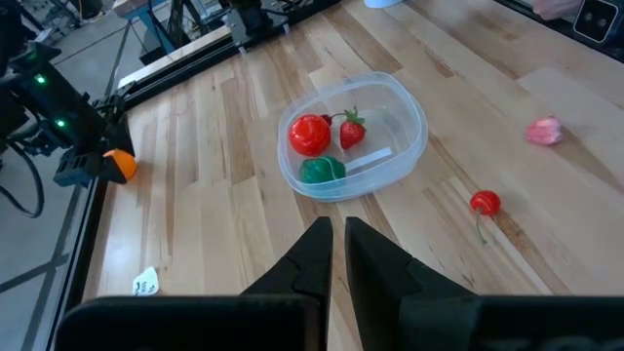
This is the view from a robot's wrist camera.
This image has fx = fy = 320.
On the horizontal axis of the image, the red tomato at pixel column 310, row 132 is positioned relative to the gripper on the left.
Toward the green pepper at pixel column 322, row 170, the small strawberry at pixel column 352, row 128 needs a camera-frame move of 3.9 centimeters to the left, 5.3 centimeters down and 3.9 centimeters back.
